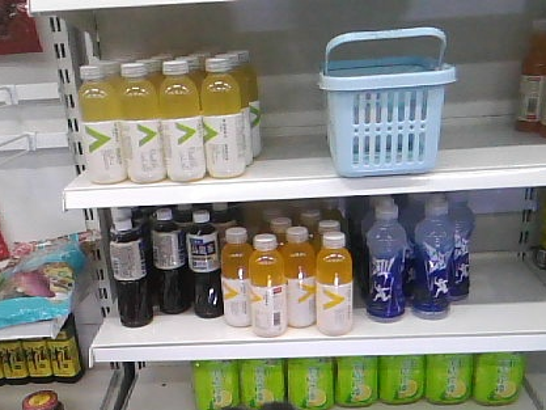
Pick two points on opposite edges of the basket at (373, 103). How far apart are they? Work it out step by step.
Physical span: about 17.5 cm
Opposite edges: (326, 107), (444, 99)
Apparent span = sqrt((444 - 326)^2 + (107 - 99)^2) = 118 px
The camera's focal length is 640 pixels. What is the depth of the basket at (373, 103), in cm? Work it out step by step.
Distance = focal length * physical span / apparent span = 640 * 17.5 / 118 = 94.9 cm
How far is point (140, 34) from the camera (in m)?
1.314
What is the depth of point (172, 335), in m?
1.131
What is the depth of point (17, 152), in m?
1.321
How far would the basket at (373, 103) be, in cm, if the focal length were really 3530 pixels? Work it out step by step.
Distance = focal length * physical span / apparent span = 3530 * 17.5 / 118 = 523.5 cm
